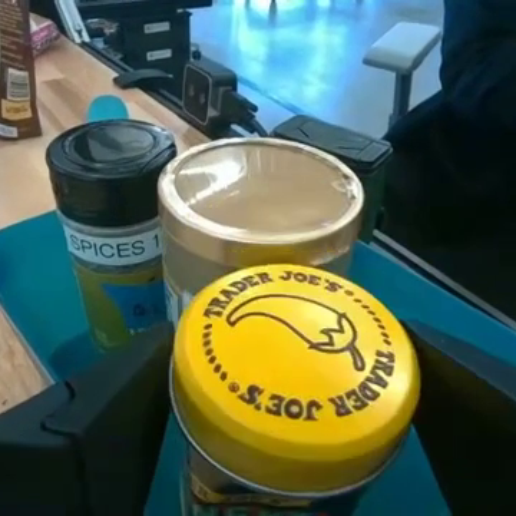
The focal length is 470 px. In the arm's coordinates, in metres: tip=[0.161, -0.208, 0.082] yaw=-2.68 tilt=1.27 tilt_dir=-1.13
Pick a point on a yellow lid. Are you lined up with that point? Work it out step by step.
Yellow lid: pixel (293, 374)
Going straight down, the gripper lands at: (292, 343)
Error right in the picture ~ -0.004 m
Error up in the picture ~ -0.025 m
Picture right, in the arm's axes = (cos(yaw), sin(yaw)) = (cos(-2.68), sin(-2.68)) = (-0.895, -0.445)
Picture up, in the arm's axes = (-sin(yaw), cos(yaw)) = (0.445, -0.895)
Move = error right * picture right + error up * picture up = -0.004 * (-0.895, -0.445) + (-0.025) * (0.445, -0.895) = (-0.008, 0.024) m
Target = tip + move = (0.161, -0.208) + (-0.008, 0.024) = (0.153, -0.184) m
Distance to move = sqrt((-0.008)**2 + 0.024**2) = 0.025 m
Lined up (within 0.02 m)? 0.025 >= 0.02, so no
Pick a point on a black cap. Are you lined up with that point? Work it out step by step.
Black cap: pixel (111, 215)
Going straight down, the gripper lands at: (292, 343)
Error right in the picture ~ -0.055 m
Error up in the picture ~ 0.055 m
Picture right, in the arm's axes = (cos(yaw), sin(yaw)) = (cos(-2.68), sin(-2.68)) = (-0.895, -0.445)
Picture up, in the arm's axes = (-sin(yaw), cos(yaw)) = (0.445, -0.895)
Move = error right * picture right + error up * picture up = -0.055 * (-0.895, -0.445) + 0.055 * (0.445, -0.895) = (0.074, -0.025) m
Target = tip + move = (0.161, -0.208) + (0.074, -0.025) = (0.235, -0.233) m
Distance to move = sqrt(0.074**2 + (-0.025)**2) = 0.078 m
Lined up (within 0.02 m)? 0.078 >= 0.02, so no
